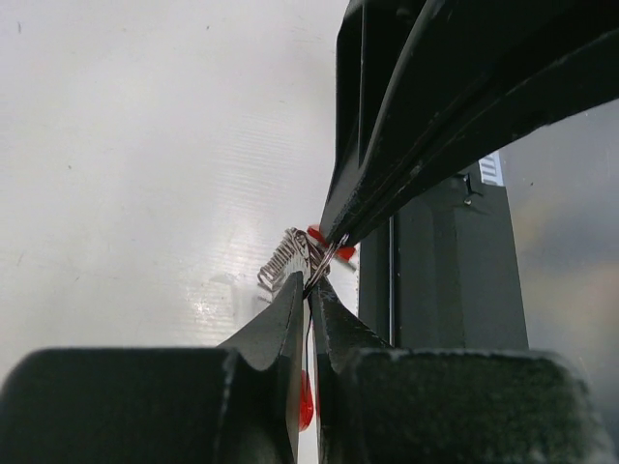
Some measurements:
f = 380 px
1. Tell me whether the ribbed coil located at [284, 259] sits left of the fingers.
yes
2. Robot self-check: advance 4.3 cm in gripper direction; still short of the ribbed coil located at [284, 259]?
no
